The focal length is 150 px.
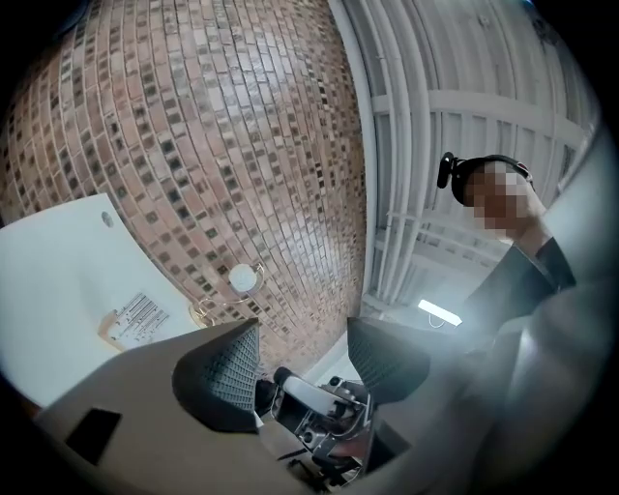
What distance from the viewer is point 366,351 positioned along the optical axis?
8.7 cm

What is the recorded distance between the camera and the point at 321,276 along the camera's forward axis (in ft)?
4.357

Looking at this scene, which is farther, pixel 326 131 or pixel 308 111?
pixel 326 131

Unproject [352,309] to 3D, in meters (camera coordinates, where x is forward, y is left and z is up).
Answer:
(2.479, -0.843, -1.175)

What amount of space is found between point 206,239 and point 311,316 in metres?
1.333

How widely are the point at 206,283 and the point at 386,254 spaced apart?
1.920 m

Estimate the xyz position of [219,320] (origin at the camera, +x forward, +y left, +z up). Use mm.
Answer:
(758, 532, -458)

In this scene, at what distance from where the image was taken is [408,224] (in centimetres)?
141.1

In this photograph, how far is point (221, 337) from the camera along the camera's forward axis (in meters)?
0.070

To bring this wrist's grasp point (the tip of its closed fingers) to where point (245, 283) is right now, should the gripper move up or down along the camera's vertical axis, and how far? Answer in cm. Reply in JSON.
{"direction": "down", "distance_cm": 11.9}

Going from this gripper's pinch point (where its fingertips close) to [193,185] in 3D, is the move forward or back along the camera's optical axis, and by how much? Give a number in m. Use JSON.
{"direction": "forward", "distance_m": 0.365}

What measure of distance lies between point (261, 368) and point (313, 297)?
3.309ft

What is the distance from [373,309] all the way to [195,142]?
312.9 centimetres

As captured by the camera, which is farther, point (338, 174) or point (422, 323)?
point (422, 323)

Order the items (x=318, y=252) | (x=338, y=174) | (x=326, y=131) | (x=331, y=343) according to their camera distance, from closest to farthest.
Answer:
(x=326, y=131) → (x=338, y=174) → (x=318, y=252) → (x=331, y=343)

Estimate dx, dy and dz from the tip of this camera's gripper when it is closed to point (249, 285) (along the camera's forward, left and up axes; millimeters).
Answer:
(529, 273, -132)

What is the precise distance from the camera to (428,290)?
204.8 centimetres

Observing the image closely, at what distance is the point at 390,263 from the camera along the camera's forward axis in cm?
181.0

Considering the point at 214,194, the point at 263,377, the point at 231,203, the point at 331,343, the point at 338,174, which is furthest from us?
the point at 331,343

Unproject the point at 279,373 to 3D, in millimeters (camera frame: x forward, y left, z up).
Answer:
(157, 36, -171)

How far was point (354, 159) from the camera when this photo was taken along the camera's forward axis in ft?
3.464

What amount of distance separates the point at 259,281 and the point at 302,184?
0.649 m

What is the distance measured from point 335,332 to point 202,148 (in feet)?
9.397

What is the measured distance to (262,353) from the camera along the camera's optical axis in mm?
1170

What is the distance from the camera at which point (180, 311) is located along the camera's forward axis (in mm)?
470

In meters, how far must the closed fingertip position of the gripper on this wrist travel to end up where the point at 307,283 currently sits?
1.140
